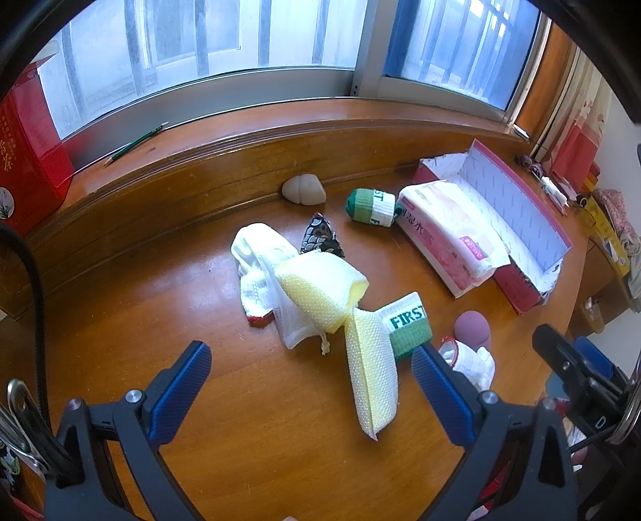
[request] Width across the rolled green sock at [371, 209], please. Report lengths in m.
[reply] 0.058
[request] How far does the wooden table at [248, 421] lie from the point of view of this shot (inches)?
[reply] 6.9
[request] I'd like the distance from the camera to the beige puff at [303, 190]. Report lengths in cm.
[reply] 28.6
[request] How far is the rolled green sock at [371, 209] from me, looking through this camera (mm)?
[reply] 274
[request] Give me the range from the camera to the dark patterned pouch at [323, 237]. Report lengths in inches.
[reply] 9.8
